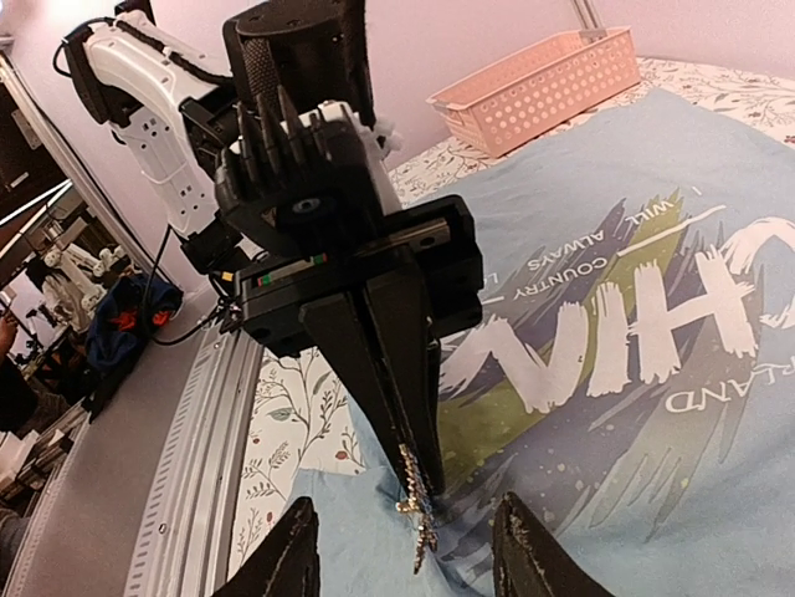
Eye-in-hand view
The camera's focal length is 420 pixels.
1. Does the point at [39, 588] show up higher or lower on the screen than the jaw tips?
lower
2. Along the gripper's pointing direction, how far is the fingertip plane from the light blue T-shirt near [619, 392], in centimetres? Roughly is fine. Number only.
10
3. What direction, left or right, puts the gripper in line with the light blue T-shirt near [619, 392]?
right
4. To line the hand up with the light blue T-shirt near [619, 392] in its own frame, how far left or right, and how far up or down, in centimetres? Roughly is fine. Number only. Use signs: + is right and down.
12, 4
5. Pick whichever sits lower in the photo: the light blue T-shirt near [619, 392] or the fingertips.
the fingertips
